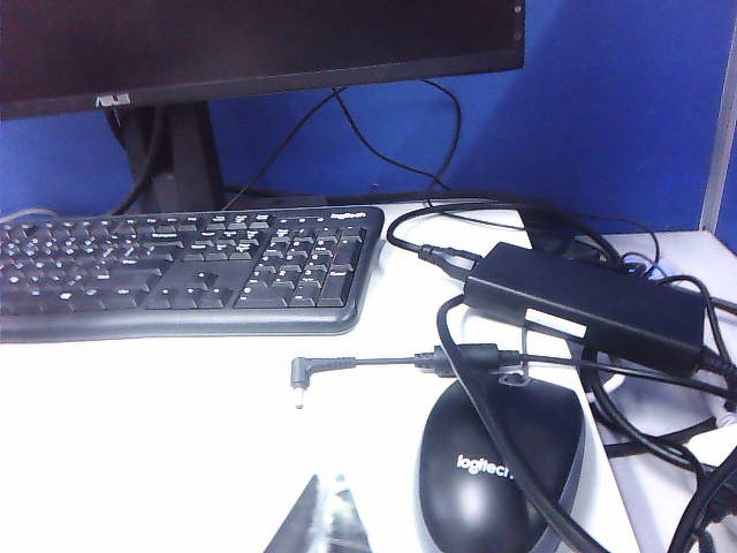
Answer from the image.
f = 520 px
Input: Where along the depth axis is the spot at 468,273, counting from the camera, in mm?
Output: 342 millimetres
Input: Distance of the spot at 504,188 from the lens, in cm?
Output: 56.3 centimetres
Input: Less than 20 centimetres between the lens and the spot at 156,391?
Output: No
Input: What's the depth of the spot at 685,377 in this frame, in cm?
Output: 26.8 centimetres
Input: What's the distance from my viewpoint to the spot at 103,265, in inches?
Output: 16.1 inches
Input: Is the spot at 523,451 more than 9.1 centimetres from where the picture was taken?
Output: Yes
